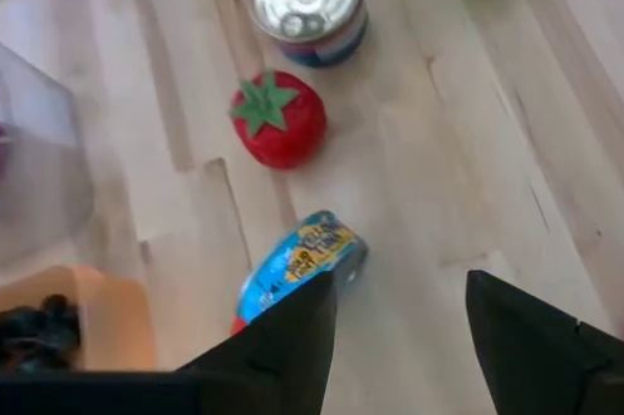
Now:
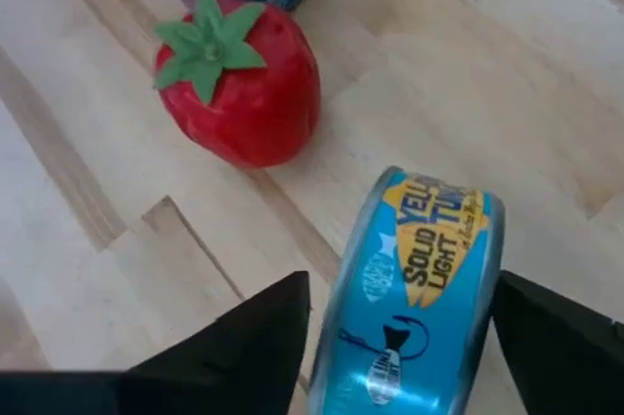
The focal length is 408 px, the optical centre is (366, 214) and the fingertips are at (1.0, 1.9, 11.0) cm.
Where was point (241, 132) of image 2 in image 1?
[265, 155]
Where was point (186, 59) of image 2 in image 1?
[249, 105]
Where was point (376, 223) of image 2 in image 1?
[287, 242]
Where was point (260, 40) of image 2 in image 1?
[288, 113]
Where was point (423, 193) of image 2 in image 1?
[318, 234]
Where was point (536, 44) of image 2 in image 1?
[469, 154]
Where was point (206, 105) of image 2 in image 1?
[250, 138]
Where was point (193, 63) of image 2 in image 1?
[252, 109]
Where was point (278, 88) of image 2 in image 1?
[289, 141]
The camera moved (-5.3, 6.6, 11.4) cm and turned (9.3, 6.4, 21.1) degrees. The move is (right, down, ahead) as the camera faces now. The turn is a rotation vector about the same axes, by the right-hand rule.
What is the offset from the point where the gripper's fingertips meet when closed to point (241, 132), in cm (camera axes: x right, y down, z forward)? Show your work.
Match in image 1: (265, 155)
Lens distortion: small
Corrected for the turn = (265, 155) rotated by (-9.3, -6.4, -21.1) degrees = (213, 269)
Disparity in y = 269 - 132 = 137 px
Pixels from centre = 269 - 214 = 55 px
Depth = (focal length * move down - pixels from centre * move ahead) / disparity = (408 * 6.6 - 55 * 11.4) / 137 = (2692.8 - 627) / 137 = 2065.8 / 137 = 15.1 cm
Right of the camera = (x - centre x) * depth / focal length = (241 - 366) * 15.1 / 408 = -4.6 cm
Down from the camera = (y - centre y) * depth / focal length = (132 - 214) * 15.1 / 408 = -3.0 cm
From the fingertips = (right, down, depth) - fingertips = (-4.6, -3.0, 15.1) - (1.0, 1.9, 11.0) = (-5.6, -4.9, 4.1) cm
Would closing now pinch that exact spot? no
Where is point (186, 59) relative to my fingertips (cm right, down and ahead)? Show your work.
Match in image 1: (249, 105)
Lens distortion: small
Corrected for the turn = (249, 105) rotated by (-9.3, -6.4, -21.1) degrees = (181, 227)
Disparity in y = 227 - 59 = 168 px
Pixels from centre = 227 - 214 = 13 px
Depth = (focal length * move down - pixels from centre * move ahead) / disparity = (408 * 6.6 - 13 * 11.4) / 168 = (2692.8 - 148.2) / 168 = 2544.6 / 168 = 15.1 cm
Right of the camera = (x - centre x) * depth / focal length = (186 - 366) * 15.1 / 408 = -6.7 cm
Down from the camera = (y - centre y) * depth / focal length = (59 - 214) * 15.1 / 408 = -5.7 cm
From the fingertips = (right, down, depth) - fingertips = (-6.7, -5.7, 15.1) - (1.0, 1.9, 11.0) = (-7.7, -7.6, 4.1) cm
Would closing now pinch that exact spot? no
